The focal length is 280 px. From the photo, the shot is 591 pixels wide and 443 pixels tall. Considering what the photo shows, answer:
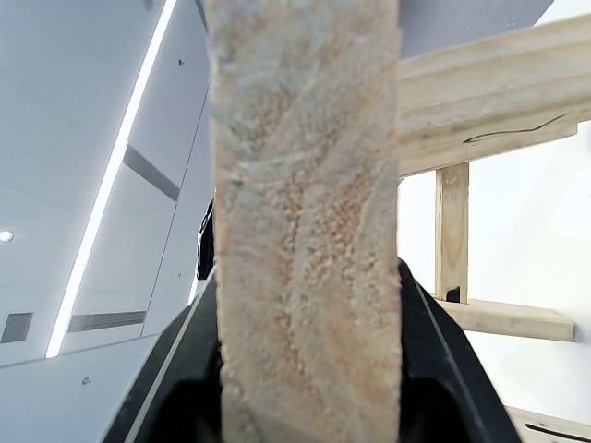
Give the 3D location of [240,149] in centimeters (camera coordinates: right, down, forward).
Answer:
(-1.5, -1.8, 6.1)

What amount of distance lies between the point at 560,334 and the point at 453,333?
0.251 m

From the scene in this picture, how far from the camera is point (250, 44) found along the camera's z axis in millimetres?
60

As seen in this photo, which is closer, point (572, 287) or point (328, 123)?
point (328, 123)

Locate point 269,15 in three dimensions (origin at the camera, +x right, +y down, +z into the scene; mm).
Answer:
(-8, -47, 60)

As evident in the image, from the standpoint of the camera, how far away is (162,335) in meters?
0.071

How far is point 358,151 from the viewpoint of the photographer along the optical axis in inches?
2.36

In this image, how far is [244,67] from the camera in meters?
0.061

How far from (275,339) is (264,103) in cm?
5.0

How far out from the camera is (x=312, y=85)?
60mm

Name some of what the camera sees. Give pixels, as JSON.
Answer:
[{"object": "crossbar", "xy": [489, 318]}]

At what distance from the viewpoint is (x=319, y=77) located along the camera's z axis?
2.36 inches

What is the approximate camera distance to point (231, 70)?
2.41 inches

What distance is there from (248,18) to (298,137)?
2.8 cm

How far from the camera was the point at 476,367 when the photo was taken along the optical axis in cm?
6.3
